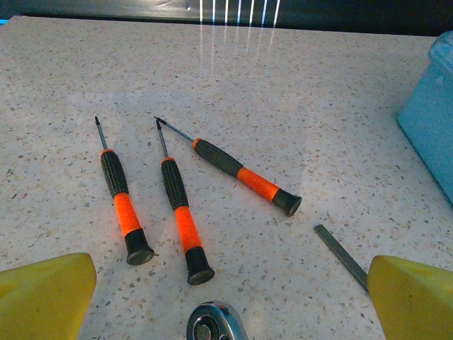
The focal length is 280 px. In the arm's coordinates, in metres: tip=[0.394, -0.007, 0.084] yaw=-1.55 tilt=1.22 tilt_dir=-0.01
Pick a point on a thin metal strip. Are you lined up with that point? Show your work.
Thin metal strip: at (340, 253)
Going straight down, the gripper lands at: (221, 313)
Error right in the picture ≈ 0.076 m
Error up in the picture ≈ 0.042 m
Picture right, in the arm's axes = (cos(yaw), sin(yaw)) = (cos(-1.55), sin(-1.55)) = (0.021, -1.000)
Picture up, in the arm's axes = (-sin(yaw), cos(yaw)) = (1.000, 0.021)
Move = error right × picture right + error up × picture up = 0.076 × (0.021, -1.000) + 0.042 × (1.000, 0.021) = (0.044, -0.075) m
Goal = tip + move = (0.394, -0.007) + (0.044, -0.075) = (0.438, -0.082) m
Distance to move = √(0.044² + (-0.075)²) = 0.087 m
Lined up (within 0.02 m)? 0.087 ≥ 0.02, so no
